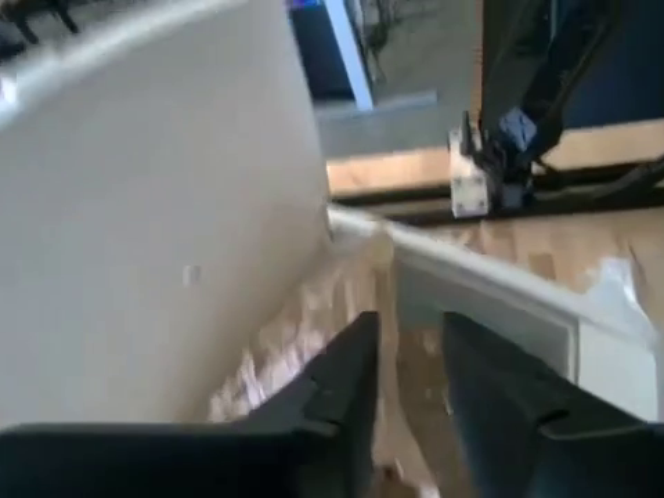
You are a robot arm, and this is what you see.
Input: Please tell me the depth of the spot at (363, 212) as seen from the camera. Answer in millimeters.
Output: It's about 719 mm away.
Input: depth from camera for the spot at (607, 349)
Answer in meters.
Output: About 0.172 m.
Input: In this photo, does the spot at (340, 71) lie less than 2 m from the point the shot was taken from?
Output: No
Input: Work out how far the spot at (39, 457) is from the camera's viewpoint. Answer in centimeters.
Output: Its depth is about 3.7 cm.
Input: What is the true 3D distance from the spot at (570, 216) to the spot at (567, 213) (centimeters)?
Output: About 0.5 cm apart.
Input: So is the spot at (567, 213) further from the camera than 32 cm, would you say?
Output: Yes
